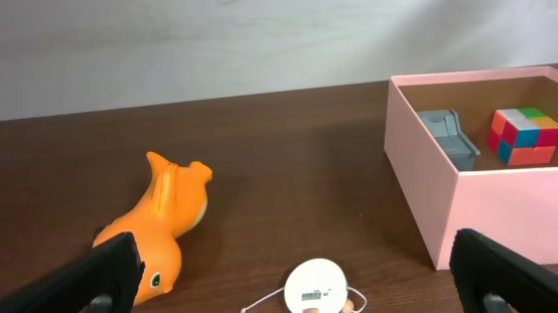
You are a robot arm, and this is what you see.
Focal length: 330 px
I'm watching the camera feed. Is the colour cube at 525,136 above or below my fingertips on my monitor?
above

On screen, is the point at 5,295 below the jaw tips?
yes

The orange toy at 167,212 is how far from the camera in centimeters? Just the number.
27.6

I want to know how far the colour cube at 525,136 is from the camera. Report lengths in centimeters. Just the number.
36.4

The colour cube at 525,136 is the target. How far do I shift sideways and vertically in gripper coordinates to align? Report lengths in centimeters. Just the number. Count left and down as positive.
-25.3, 9.2

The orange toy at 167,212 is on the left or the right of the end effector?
left

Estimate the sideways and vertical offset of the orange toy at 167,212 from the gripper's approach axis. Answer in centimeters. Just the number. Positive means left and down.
11.1, 11.0

